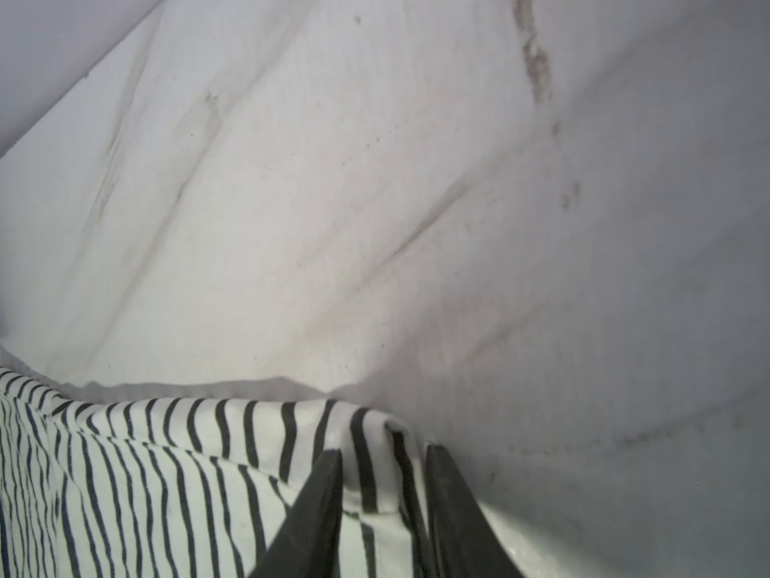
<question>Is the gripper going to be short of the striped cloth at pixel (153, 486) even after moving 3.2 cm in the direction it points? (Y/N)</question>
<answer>Y</answer>
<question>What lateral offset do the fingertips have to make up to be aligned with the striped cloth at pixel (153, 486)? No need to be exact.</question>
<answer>Left: 12 cm</answer>
